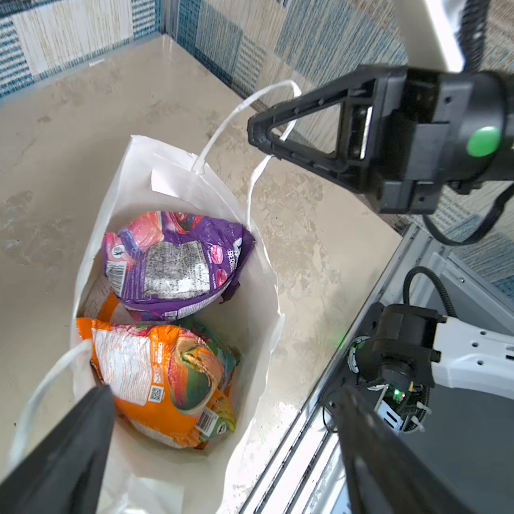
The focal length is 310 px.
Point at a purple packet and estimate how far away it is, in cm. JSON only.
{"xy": [175, 257], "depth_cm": 28.1}
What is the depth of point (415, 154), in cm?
15.5
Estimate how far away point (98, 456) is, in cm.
8.5
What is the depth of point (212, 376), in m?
0.26
